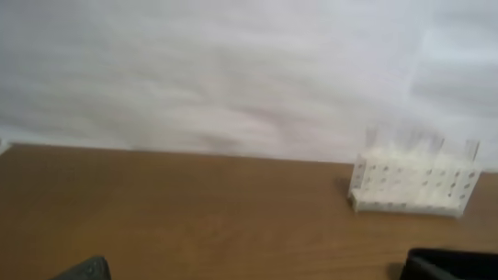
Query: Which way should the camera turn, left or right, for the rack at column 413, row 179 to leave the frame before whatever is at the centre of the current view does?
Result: left
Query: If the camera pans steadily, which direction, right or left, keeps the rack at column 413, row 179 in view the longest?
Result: right
